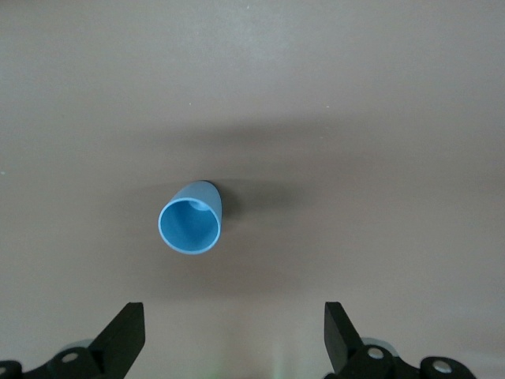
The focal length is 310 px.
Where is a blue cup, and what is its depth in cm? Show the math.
Pixel: (190, 219)
Edge pixels: (190, 184), (190, 253)
Size in pixels = 253 - 184 = 69 px
True size ≈ 9.7 cm
Depth = focal length × true size / size in pixels = 310 × 9.7 / 69 = 43.6 cm
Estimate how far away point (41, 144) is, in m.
0.438
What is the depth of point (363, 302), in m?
0.559
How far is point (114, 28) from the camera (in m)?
0.380
